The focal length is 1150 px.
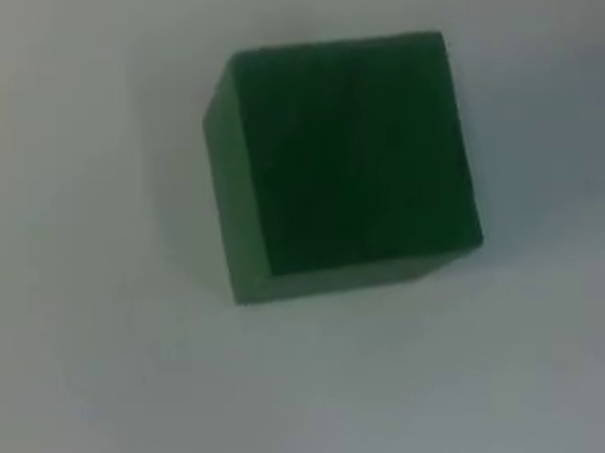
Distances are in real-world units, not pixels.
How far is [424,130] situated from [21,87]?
0.103m

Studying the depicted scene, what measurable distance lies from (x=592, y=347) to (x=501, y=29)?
90mm

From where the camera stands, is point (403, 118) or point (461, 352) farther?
point (461, 352)

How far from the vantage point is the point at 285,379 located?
287 millimetres

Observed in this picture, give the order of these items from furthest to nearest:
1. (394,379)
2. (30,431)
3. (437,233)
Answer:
(394,379), (30,431), (437,233)

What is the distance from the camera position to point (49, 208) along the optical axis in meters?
0.285

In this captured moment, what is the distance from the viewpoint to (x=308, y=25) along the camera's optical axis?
30.9 centimetres

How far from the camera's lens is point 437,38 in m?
0.262

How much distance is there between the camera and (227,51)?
0.303 meters

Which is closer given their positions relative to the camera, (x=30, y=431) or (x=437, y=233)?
(x=437, y=233)

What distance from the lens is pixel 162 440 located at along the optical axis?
27.8 cm

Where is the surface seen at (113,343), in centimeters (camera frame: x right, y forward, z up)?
(-4.7, 28.1, -2.9)

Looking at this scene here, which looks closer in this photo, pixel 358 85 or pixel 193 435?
pixel 358 85

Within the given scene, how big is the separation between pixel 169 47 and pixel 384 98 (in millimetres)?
71

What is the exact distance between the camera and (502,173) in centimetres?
31.1

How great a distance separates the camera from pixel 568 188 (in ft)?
1.028

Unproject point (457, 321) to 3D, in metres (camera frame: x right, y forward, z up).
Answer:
(0.041, 0.299, -0.025)

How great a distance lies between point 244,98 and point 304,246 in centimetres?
3.5

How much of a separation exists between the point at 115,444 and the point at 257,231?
0.068 m

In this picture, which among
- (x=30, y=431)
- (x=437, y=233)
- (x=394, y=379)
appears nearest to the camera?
(x=437, y=233)

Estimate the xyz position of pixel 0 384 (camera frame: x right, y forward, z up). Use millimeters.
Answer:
(-72, 274, -38)

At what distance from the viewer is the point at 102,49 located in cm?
29.6

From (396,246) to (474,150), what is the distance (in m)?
0.071
